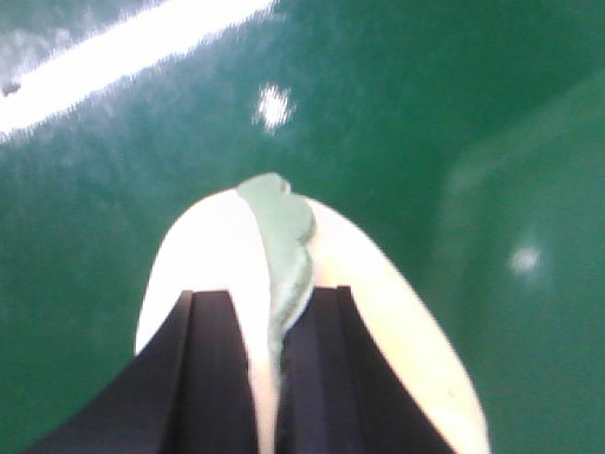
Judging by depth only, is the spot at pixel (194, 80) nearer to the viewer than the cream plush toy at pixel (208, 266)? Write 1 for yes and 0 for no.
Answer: 0
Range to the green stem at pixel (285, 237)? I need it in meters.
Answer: About 0.116 m
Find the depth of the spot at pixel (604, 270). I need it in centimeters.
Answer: About 19.2 cm
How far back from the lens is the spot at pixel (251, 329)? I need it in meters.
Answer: About 0.107 m
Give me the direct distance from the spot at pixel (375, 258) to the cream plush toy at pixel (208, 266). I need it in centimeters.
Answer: About 4.7 cm
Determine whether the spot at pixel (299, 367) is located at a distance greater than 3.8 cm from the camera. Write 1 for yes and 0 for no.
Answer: 1
